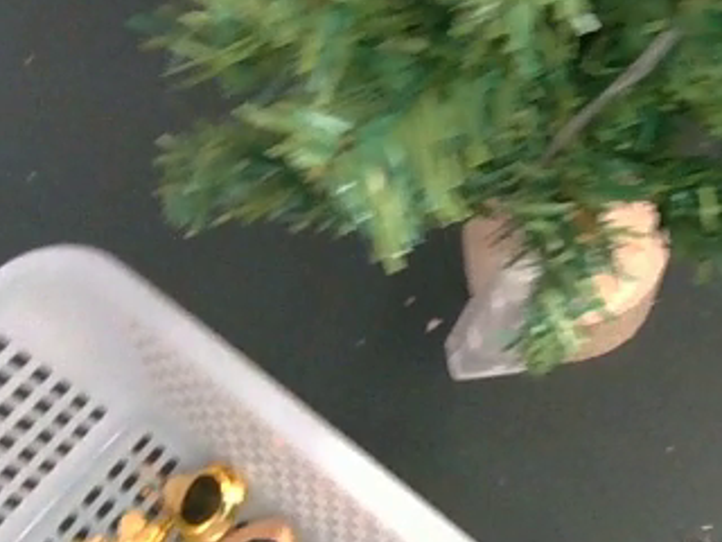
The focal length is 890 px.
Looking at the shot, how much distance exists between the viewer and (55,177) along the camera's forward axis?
1.703 feet

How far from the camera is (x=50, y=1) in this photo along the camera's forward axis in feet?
1.89

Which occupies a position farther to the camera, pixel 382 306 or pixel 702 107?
pixel 382 306

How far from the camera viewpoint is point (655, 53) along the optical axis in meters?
0.19

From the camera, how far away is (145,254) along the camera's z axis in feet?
1.60

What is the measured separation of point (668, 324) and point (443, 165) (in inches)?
11.18

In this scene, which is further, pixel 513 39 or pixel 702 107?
pixel 702 107

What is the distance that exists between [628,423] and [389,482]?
0.15 metres

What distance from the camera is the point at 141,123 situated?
0.53 m

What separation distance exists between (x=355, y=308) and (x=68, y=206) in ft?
0.57

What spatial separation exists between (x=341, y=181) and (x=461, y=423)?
0.27m

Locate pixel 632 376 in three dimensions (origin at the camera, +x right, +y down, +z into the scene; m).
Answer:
(0.132, 0.051, 0.418)

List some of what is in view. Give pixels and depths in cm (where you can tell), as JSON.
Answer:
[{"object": "gold bell", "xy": [195, 502], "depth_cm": 40.9}, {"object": "tree", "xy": [596, 28]}]

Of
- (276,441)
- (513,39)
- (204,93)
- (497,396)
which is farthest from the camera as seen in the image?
(204,93)

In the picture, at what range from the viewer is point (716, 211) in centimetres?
22.4

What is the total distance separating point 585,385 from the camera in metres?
0.42

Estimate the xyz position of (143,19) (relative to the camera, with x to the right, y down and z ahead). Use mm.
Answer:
(-128, -150, 551)

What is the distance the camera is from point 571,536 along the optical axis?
1.288 feet
